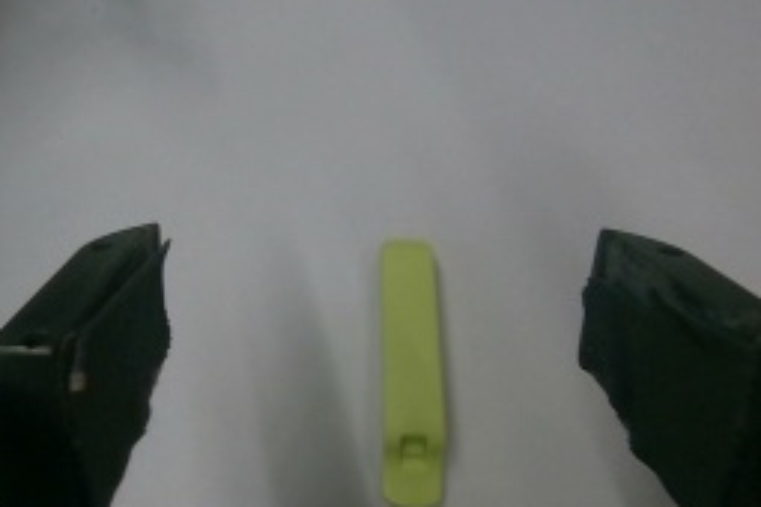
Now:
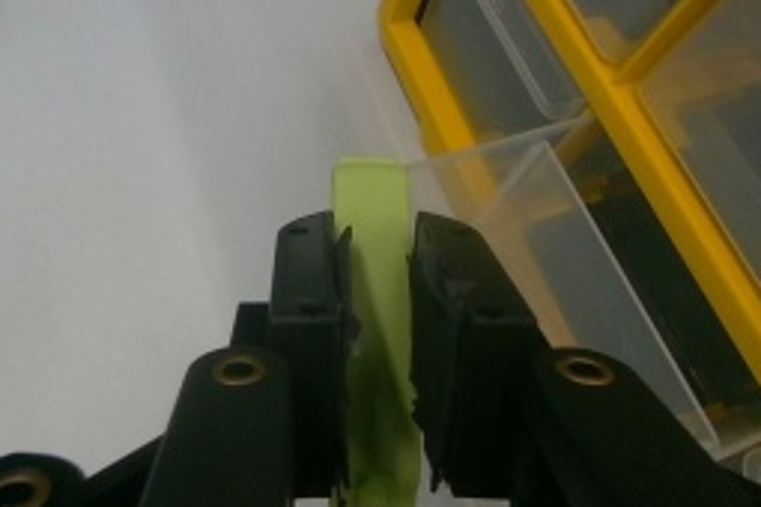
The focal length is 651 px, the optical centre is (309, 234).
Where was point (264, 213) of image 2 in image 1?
out of view
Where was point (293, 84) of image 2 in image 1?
[736, 190]
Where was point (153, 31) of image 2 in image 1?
[460, 111]
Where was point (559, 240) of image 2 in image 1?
out of view
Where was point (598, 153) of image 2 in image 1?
out of view
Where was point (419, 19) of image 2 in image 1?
out of view
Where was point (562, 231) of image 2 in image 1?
out of view
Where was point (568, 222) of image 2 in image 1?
out of view
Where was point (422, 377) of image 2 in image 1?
on the gripper
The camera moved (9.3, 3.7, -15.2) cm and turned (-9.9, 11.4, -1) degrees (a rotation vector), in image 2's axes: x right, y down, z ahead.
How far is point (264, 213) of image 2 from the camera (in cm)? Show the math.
Match in image 1: out of view, so can't triangulate
Depth: about 31.7 cm
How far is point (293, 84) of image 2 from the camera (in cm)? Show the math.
Match in image 1: (736, 190)
Lens distortion: small
With the camera's turn undone = (736, 190) rotated by (9.9, -11.4, 1) degrees = (579, 90)
Parallax in x = 579 - 293 = 286 px
Pixels from centre = 579 - 309 = 270 px
Depth = (focal length * move right - pixels from centre * move ahead) / parallax = (651 * 9.3 - 270 * (-15.2)) / 286 = (6054.3 - (-4104)) / 286 = 10158.3 / 286 = 35.5 cm
